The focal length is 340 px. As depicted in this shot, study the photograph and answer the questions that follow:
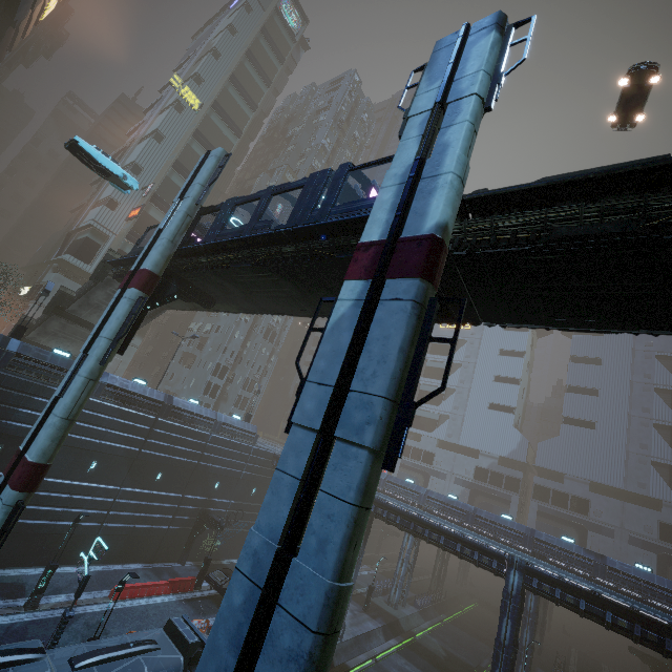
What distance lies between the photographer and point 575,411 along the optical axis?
197 ft

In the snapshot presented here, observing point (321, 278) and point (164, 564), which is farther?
point (164, 564)

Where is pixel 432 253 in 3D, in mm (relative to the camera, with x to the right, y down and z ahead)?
(1988, -1706, 6953)

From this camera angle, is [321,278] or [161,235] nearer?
[321,278]

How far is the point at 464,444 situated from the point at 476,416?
623 centimetres

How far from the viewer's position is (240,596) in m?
5.73

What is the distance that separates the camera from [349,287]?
775 centimetres

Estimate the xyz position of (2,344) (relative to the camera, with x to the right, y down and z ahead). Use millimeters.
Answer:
(-22107, 592, 22281)

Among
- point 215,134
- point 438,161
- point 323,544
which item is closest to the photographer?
point 323,544

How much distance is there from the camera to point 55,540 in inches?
977

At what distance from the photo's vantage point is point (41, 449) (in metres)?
13.3

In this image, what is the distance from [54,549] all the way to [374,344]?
32.2m

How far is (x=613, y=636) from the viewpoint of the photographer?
6650 centimetres

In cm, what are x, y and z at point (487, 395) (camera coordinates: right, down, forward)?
(3136, 1226, 6944)

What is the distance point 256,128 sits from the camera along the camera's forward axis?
192ft

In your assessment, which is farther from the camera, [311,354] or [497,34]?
[311,354]

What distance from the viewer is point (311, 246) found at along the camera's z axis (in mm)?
11703

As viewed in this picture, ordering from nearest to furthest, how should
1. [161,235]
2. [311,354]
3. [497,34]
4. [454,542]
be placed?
[497,34]
[161,235]
[454,542]
[311,354]

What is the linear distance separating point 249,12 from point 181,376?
6181 centimetres

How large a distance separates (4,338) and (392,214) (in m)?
27.8

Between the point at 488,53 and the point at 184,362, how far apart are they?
2265 inches

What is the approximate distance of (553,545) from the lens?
113 ft

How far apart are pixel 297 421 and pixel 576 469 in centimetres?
6769
